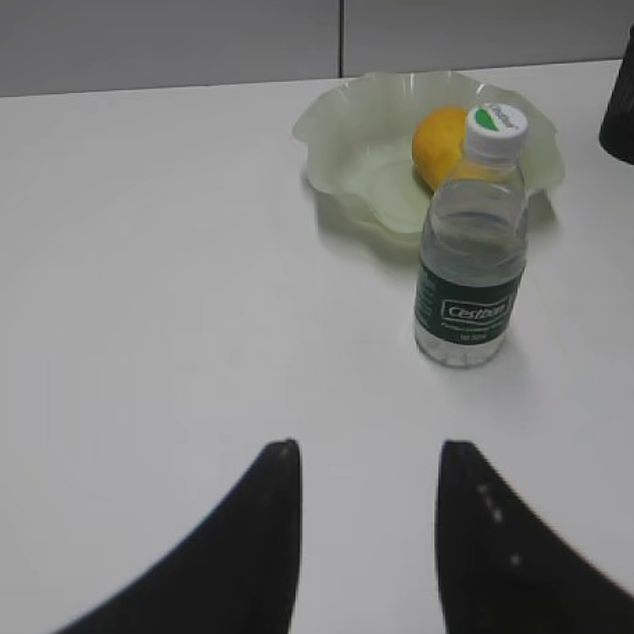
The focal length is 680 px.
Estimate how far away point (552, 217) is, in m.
0.56
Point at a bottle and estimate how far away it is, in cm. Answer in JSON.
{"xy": [473, 243], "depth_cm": 37.2}
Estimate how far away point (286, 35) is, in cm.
66.1
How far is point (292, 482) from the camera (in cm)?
10.3
